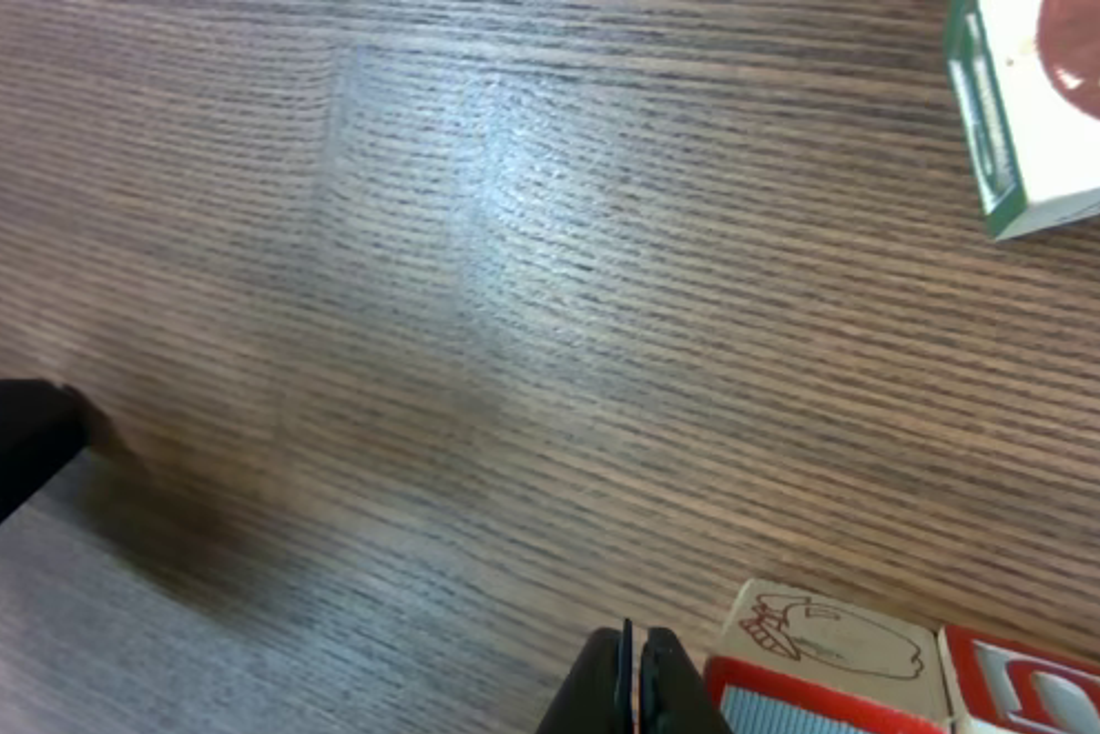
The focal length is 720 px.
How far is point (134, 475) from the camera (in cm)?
16.3
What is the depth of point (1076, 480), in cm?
10.1
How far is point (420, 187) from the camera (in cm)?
13.2
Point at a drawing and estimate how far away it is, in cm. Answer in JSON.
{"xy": [801, 630], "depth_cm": 10.1}
